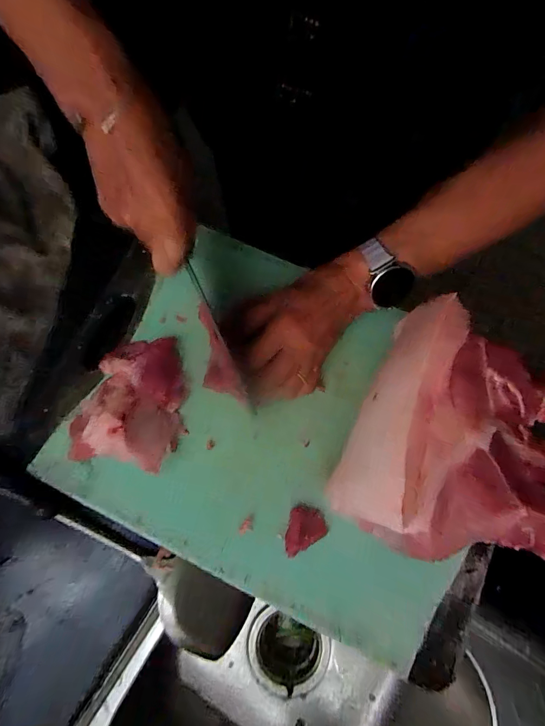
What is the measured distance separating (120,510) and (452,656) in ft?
0.997

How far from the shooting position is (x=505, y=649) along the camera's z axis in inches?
13.42

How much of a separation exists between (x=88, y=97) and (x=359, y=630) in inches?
17.50

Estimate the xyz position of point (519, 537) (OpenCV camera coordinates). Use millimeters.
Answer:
(175, 124, 251)

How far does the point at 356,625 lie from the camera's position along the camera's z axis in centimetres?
29.3

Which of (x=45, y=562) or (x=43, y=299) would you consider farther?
(x=43, y=299)

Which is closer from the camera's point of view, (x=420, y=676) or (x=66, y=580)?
(x=420, y=676)

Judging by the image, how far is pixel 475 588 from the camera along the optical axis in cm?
30.1

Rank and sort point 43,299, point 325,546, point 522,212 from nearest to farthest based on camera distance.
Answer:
point 522,212 < point 325,546 < point 43,299

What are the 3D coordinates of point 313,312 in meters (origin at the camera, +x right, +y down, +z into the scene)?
(0.035, -0.043, 0.305)

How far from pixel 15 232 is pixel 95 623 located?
1.318 ft

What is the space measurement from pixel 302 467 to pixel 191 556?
123mm

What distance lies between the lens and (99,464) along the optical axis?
1.077 ft

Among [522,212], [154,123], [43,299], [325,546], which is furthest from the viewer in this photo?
[43,299]

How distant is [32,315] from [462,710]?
586 millimetres

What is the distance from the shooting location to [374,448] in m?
0.268

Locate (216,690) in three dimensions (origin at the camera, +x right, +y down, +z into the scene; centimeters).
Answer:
(-7.4, 43.6, 47.2)

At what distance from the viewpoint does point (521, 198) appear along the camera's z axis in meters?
0.265

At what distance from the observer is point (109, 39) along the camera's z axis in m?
0.223

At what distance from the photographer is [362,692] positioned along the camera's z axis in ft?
1.484

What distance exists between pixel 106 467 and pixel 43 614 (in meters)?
0.136

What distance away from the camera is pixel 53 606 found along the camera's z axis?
318 millimetres
